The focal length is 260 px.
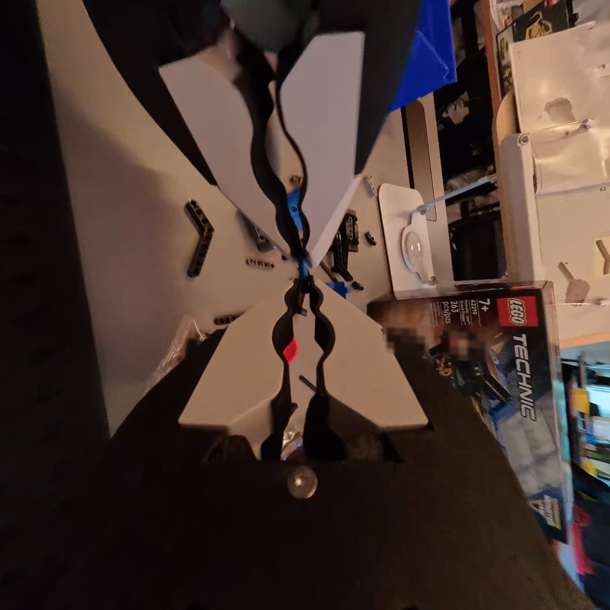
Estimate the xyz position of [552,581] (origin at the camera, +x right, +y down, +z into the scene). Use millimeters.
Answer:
(40, 45, 41)

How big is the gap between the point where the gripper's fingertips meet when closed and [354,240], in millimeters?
212

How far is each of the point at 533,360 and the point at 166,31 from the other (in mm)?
344

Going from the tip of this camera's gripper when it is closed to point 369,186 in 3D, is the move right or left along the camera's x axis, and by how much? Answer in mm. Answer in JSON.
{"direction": "right", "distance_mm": 99}

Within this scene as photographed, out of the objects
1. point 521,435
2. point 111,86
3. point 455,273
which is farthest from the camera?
point 455,273

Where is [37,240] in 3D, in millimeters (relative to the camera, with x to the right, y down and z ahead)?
(-149, -36, 143)

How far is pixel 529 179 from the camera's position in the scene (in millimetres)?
301

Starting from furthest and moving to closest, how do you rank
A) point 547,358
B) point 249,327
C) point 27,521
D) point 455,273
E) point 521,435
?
1. point 455,273
2. point 521,435
3. point 547,358
4. point 27,521
5. point 249,327

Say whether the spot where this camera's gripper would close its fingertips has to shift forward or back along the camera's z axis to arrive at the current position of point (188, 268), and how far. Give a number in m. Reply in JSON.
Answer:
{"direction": "forward", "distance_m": 0.061}

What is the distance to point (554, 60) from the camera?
30.3 cm

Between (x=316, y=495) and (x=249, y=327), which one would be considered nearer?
(x=316, y=495)

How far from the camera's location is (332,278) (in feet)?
1.075

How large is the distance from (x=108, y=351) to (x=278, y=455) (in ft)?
0.574

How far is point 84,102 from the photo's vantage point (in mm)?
175

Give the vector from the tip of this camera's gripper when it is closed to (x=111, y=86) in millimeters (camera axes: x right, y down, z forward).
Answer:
(-141, -144, 33)

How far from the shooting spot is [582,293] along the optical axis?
1.067ft

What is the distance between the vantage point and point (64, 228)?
0.155 m

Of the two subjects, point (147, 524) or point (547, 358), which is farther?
point (547, 358)

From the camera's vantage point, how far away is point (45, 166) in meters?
0.149

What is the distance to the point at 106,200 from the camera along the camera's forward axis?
0.179m

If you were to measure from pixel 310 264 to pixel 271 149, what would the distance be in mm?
60

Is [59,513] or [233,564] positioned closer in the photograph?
[233,564]

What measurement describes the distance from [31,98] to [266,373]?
21.3 cm

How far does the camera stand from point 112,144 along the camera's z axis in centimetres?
18.4

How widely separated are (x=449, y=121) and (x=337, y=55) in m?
2.294

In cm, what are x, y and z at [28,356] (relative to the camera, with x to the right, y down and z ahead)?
(-14.8, 2.8, 13.7)

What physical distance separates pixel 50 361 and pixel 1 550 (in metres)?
0.091
